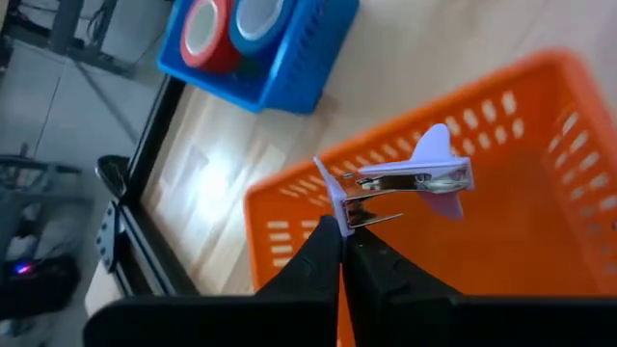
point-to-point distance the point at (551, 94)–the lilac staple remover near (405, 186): 0.065m
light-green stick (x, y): not found
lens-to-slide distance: slide not found
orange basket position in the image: (540, 252)
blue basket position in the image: (290, 67)
